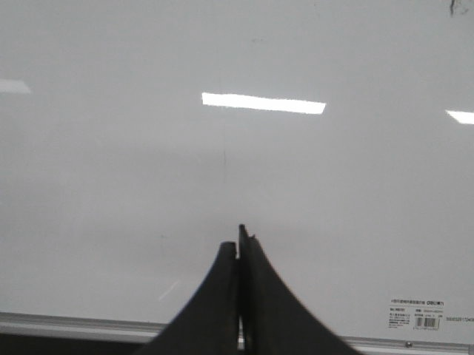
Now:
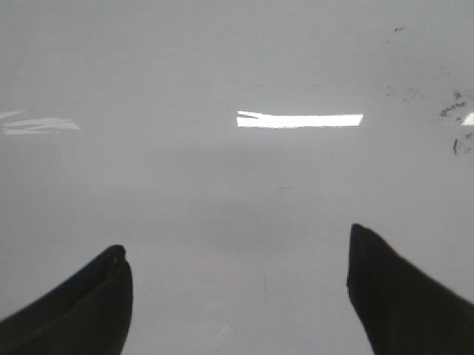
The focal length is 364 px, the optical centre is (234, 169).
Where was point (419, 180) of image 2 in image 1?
[410, 42]
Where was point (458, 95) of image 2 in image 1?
out of view
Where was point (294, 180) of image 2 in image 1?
[269, 32]
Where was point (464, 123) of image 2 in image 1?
out of view
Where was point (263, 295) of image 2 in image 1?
[221, 171]
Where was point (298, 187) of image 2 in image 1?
[272, 41]
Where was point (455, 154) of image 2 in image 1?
[451, 16]
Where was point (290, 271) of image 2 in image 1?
[256, 144]
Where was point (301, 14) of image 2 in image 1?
out of view
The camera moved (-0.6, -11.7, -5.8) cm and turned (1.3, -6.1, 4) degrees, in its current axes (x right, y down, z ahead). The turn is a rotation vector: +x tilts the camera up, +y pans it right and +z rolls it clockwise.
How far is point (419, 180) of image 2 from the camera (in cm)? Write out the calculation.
Match in image 1: (410, 42)
Lens distortion: small
Without the rotation = (410, 42) rotated by (-1.3, 6.1, -4) degrees = (449, 30)
Disparity in y = 30 − 180 = -150 px
Pixels from centre = 30 − 169 = -139 px
Depth = (focal length × move down − pixels from centre × move ahead) / disparity = (364 × (-11.7) − (-139) × (-5.8)) / (-150) = (-4258.8 − 806.2) / (-150) = -5065 / (-150) = 33.8 cm
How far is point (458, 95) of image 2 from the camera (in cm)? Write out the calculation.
Match in image 1: out of view, so can't triangulate
Estimated depth ≈ 33.2 cm
